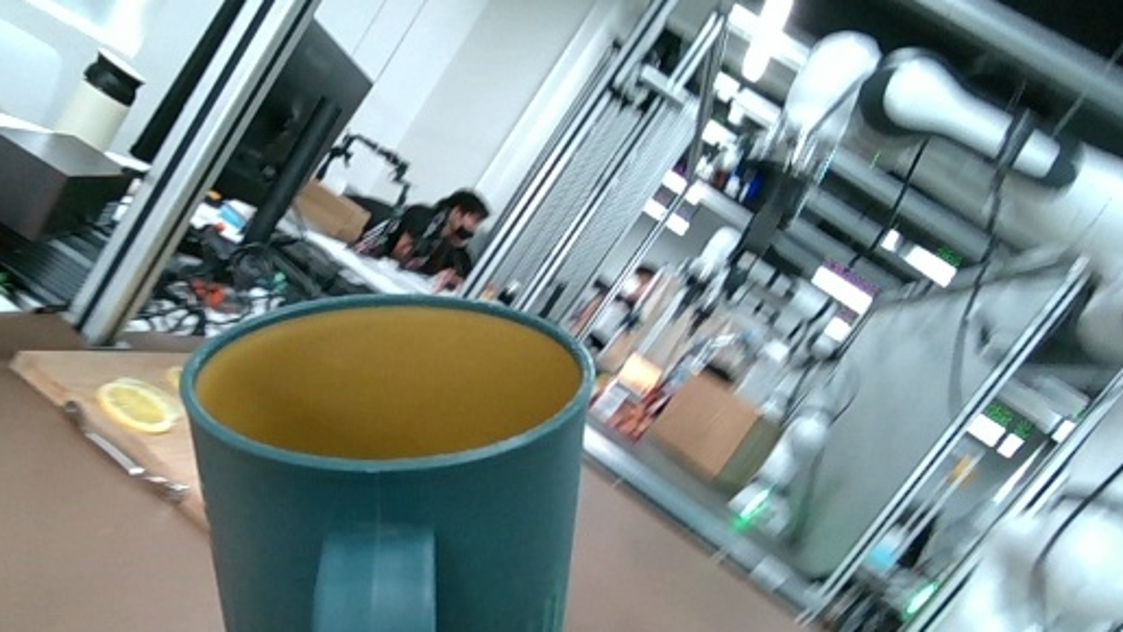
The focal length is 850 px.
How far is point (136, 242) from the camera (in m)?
0.728
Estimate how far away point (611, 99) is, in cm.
198.7
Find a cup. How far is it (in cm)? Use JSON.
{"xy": [391, 439], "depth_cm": 19.5}
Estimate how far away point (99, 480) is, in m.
0.572
